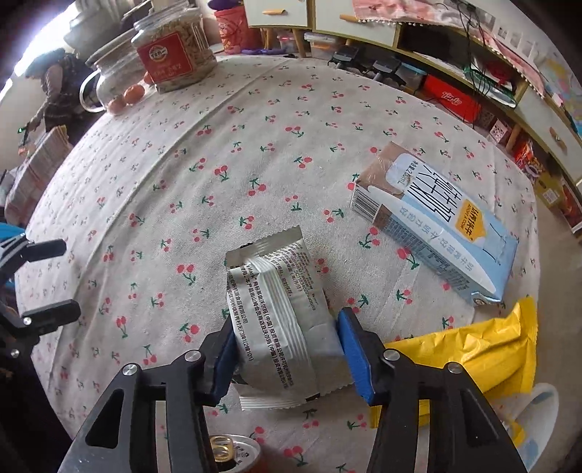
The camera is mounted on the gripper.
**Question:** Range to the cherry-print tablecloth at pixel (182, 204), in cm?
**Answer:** 16.1 centimetres

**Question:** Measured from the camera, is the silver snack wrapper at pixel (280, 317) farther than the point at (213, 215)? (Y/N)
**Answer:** N

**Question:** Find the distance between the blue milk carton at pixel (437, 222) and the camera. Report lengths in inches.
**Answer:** 4.0 inches

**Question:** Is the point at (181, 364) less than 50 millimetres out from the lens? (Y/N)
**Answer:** N

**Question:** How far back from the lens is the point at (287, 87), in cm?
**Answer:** 20.3 centimetres

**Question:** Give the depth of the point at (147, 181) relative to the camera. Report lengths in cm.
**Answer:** 16.9 centimetres

